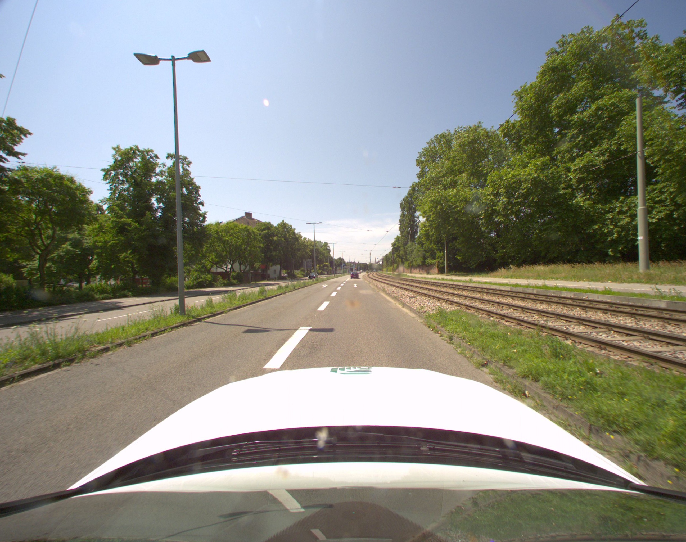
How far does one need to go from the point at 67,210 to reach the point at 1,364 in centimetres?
1687

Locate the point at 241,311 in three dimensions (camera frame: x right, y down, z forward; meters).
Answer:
(-4.35, 1.69, 10.52)

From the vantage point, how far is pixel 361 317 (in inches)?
330

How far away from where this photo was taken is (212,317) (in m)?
9.03

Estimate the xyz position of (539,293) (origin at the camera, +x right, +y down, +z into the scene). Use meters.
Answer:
(9.34, 1.15, 12.48)

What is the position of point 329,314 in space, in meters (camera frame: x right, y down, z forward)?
(-0.67, 1.60, 9.20)

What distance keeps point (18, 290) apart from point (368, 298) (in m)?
20.1

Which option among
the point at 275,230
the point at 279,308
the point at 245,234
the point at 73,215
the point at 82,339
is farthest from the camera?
the point at 275,230

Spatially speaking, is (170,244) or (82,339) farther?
(170,244)

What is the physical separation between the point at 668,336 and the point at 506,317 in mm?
2684

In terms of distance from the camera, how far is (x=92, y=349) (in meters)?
5.02

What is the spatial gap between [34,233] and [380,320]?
85.6 ft

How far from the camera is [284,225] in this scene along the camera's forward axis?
61.0 meters

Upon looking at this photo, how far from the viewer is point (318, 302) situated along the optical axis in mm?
12893

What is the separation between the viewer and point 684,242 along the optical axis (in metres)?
24.5

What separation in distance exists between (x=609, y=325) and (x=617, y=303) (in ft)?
13.1

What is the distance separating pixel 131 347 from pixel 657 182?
3777 centimetres

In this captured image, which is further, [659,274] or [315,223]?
[315,223]

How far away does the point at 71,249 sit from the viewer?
4259cm

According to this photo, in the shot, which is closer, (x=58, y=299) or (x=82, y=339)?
(x=82, y=339)

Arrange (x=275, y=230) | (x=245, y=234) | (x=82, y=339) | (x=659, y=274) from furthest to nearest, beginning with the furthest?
(x=275, y=230)
(x=245, y=234)
(x=659, y=274)
(x=82, y=339)

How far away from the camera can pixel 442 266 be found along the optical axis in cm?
4263

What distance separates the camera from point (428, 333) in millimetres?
6152
